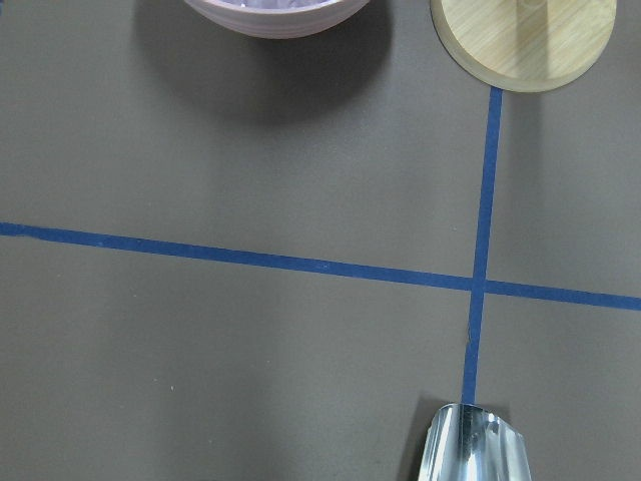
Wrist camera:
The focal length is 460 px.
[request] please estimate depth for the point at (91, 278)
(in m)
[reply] 0.346m.
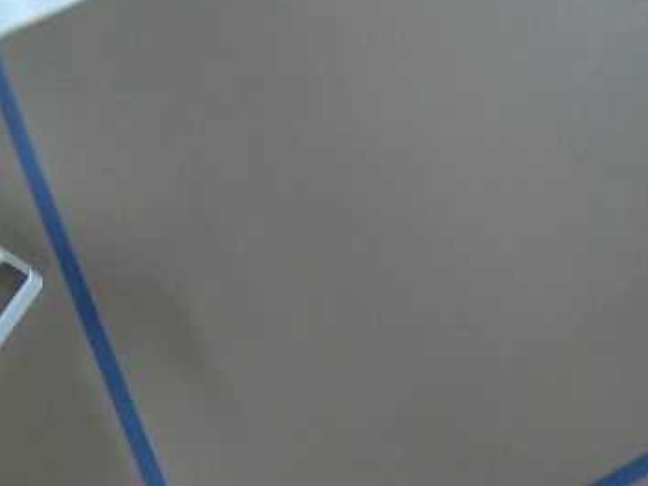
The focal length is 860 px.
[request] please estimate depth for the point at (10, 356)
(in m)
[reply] 0.480m.
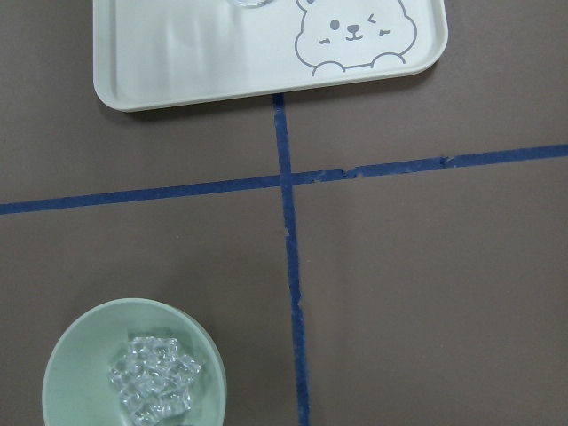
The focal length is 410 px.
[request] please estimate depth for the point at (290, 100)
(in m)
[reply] 0.358m.
